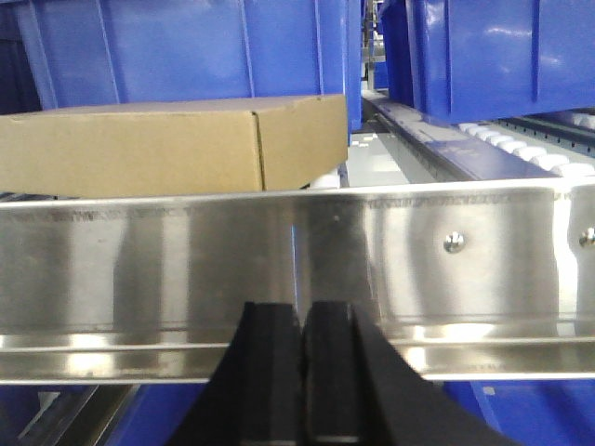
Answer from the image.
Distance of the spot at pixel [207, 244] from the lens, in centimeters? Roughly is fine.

Approximately 22 centimeters

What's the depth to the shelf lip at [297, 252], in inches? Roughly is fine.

Approximately 8 inches

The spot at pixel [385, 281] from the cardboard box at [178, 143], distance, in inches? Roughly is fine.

Approximately 5 inches

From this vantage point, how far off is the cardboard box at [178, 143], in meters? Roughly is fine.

Approximately 0.26 meters

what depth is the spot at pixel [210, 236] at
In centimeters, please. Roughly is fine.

Approximately 21 centimeters

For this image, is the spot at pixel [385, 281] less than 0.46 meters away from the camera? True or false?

True

